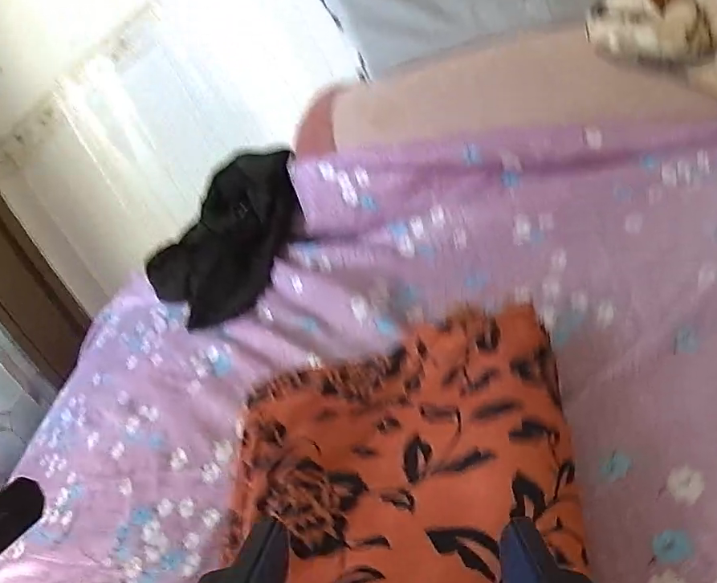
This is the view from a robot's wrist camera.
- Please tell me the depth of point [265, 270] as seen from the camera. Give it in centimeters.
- roughly 69.0 cm
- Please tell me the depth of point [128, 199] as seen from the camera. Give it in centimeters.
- roughly 113.8 cm
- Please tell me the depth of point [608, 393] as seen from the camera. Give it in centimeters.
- roughly 30.9 cm
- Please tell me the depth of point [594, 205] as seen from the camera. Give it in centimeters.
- roughly 51.5 cm
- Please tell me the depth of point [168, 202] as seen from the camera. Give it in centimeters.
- roughly 113.3 cm
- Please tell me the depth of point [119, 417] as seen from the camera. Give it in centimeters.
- roughly 58.6 cm
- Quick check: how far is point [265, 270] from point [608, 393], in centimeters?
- roughly 49.9 cm
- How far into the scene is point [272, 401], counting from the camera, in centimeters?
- roughly 36.6 cm
